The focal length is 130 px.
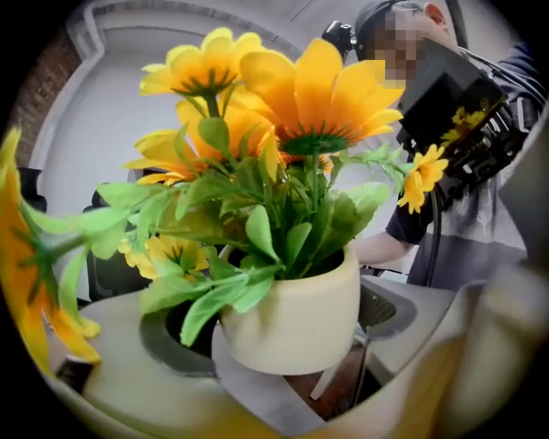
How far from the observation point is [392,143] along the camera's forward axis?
4.690 feet

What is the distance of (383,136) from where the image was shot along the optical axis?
1521 millimetres

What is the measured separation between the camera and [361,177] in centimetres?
233.6
